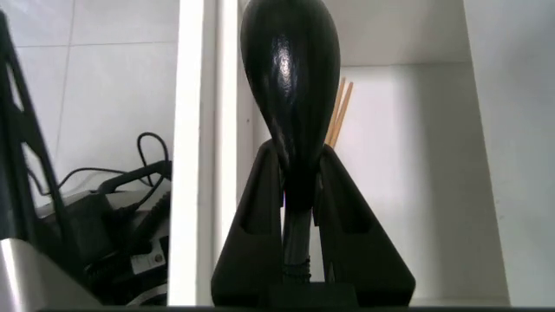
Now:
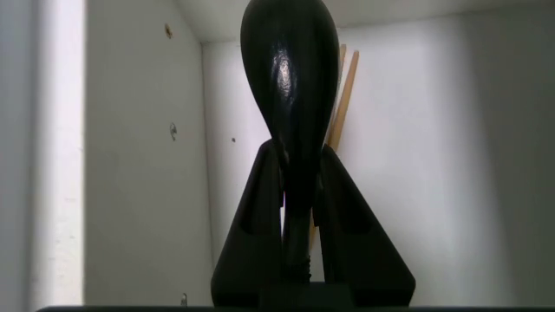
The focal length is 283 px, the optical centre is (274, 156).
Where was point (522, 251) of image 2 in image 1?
[441, 205]
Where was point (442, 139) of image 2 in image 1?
[400, 138]
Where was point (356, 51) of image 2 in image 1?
[351, 82]
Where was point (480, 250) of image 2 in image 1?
[419, 204]
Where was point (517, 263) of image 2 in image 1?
[438, 211]
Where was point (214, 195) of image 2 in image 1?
hidden
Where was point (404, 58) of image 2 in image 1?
[381, 88]
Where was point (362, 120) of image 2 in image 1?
[354, 124]
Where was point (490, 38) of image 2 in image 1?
[430, 81]
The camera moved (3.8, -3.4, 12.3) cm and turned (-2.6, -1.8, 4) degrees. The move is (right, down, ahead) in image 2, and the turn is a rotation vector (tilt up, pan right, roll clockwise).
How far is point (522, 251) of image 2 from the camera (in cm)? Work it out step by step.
Match in image 1: (441, 205)
Lens distortion: too large to triangulate
Depth ≈ 17.4 cm
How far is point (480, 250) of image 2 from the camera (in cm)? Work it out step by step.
Match in image 1: (419, 204)
Lens distortion: small
Without the rotation = (419, 204) rotated by (2.6, 1.8, -4) degrees = (432, 181)
Shift in y = 181 - 250 = -69 px
Pixels from centre = 181 - 156 = 25 px
Depth = (focal length × move down - pixels from centre × move ahead) / shift = (283 × (-3.4) - 25 × 12.3) / (-69) = (-962.2 - 307.5) / (-69) = -1269.7 / (-69) = 18.4 cm
